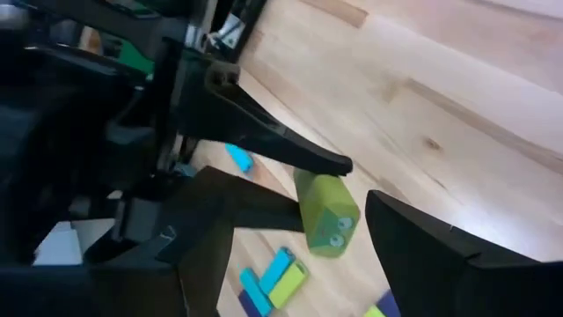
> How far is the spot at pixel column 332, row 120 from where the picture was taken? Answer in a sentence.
I'd estimate 15.4 in.
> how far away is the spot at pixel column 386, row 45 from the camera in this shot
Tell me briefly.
Approximately 13.7 in.
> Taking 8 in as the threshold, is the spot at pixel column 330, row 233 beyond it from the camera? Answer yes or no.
No.
